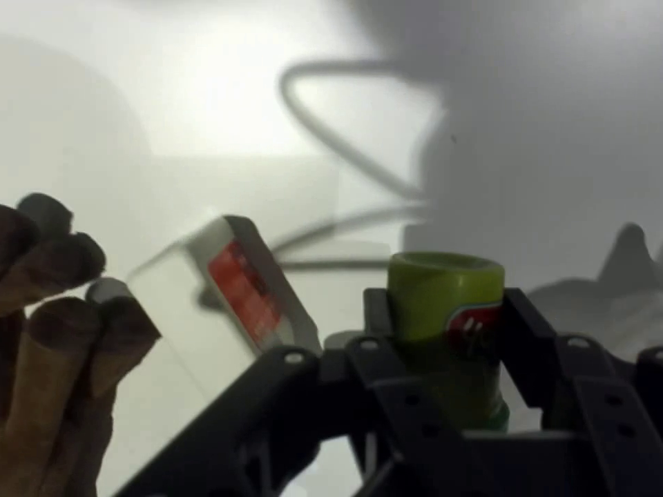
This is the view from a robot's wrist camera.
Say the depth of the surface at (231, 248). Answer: 0.239 m
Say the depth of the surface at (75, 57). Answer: 0.242 m
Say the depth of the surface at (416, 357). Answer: 0.145 m
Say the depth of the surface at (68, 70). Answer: 0.244 m
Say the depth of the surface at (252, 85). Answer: 0.237 m
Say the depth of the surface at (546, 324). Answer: 0.136 m
